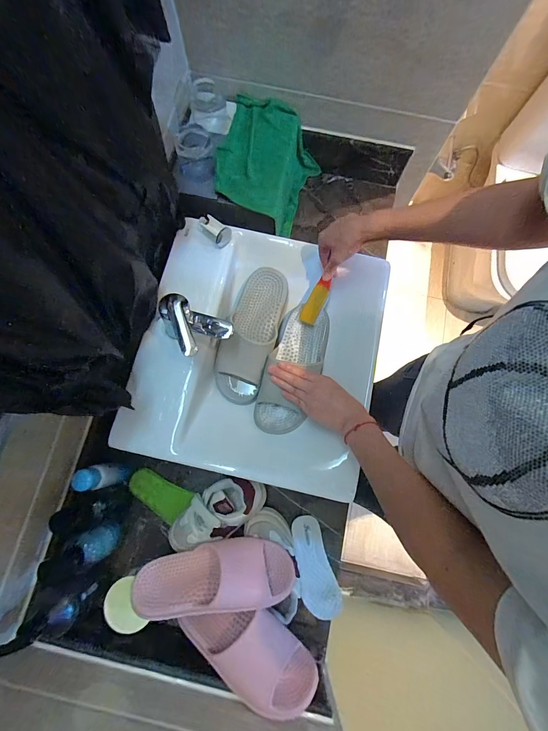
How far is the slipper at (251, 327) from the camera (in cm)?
61.2
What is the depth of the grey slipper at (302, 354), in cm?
57.2
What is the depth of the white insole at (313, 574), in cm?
59.4
